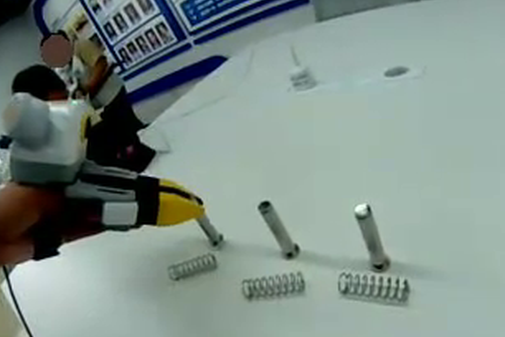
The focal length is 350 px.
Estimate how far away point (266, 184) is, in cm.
41.2
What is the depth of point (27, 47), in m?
3.47
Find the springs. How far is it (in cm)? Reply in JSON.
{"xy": [273, 284], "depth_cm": 27.8}
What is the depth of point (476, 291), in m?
0.20
